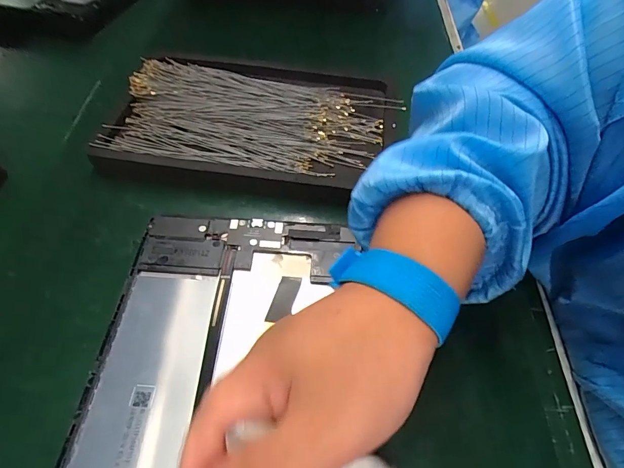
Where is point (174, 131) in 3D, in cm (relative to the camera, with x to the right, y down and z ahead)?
(-12.0, -9.0, 34.8)

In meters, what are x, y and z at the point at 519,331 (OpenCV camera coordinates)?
(0.137, 0.064, 0.261)

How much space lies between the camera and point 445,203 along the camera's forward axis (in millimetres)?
181

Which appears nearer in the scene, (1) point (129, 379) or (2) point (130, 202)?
(1) point (129, 379)

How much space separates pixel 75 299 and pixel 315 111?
23.9 cm

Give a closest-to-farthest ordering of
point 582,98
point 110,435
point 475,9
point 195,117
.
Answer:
point 582,98, point 110,435, point 195,117, point 475,9

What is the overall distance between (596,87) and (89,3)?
0.551 metres

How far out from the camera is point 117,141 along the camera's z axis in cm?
33.9

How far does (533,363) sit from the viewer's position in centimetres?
25.1

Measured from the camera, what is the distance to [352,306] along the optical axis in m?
0.156

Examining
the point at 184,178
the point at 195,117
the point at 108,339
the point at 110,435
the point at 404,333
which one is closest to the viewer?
the point at 404,333

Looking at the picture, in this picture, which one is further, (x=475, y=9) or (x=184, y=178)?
(x=475, y=9)

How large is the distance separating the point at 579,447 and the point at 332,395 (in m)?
0.175

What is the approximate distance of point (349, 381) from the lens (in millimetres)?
141

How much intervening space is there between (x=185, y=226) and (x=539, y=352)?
0.245 m

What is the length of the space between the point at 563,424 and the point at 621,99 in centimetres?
17.7

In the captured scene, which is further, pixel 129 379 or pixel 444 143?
pixel 129 379

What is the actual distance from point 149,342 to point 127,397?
0.030m

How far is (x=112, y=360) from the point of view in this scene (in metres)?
0.219

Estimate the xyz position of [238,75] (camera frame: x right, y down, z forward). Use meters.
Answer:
(-0.071, -0.155, 0.387)

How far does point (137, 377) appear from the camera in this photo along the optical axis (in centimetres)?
21.4

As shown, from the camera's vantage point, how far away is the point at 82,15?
0.472 m

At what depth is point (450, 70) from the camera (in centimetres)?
22.0
